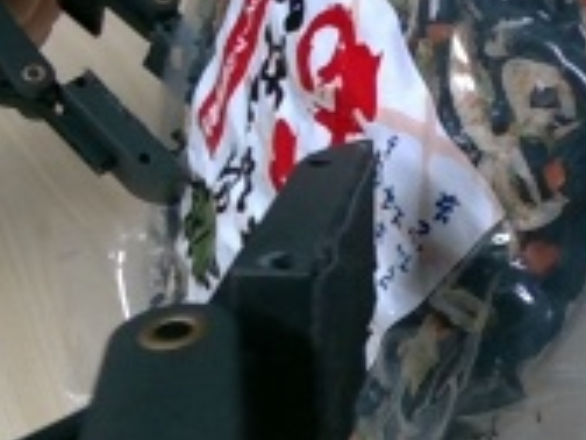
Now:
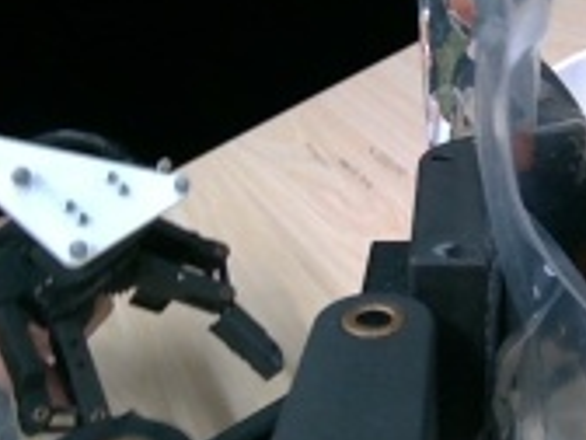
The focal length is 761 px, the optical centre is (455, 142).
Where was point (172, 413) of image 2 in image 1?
out of view
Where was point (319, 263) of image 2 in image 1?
out of view
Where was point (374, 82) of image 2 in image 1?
out of view
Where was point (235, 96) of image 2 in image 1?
out of view
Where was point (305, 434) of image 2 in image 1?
on the gripper
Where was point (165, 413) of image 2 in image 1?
out of view
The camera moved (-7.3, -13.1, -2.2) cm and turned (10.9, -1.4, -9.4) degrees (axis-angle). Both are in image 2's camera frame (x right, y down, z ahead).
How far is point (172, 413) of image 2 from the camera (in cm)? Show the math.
In image 1: out of view, so can't triangulate
Depth ~ 42.4 cm
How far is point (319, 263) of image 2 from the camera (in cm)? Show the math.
In image 1: out of view, so can't triangulate
Depth ~ 49.8 cm
